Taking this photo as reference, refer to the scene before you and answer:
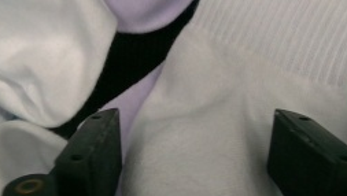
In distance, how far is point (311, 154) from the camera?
0.07m

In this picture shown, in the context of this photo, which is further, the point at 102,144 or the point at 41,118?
the point at 41,118

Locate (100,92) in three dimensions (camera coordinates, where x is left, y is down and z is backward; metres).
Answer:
(0.036, -0.002, -0.146)

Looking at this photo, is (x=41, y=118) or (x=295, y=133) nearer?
(x=295, y=133)

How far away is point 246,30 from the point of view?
140 mm

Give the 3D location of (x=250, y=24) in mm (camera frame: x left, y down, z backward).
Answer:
(-35, -34, -139)

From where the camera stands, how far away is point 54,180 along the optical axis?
2.63 inches

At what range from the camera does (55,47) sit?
14.6 centimetres

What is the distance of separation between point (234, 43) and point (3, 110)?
12.2 cm

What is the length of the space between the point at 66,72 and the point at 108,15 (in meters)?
0.03

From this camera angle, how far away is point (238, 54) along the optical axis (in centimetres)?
13.9

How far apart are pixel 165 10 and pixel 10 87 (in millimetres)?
84

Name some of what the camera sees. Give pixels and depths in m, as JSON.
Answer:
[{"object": "black sock", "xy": [135, 59], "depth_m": 0.150}, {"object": "white ribbed-cuff sock", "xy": [244, 85], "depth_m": 0.131}]

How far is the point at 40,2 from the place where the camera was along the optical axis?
13.9 centimetres

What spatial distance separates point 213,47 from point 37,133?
0.292 ft

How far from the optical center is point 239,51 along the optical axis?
5.49 inches

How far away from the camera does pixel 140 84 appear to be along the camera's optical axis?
0.14 m
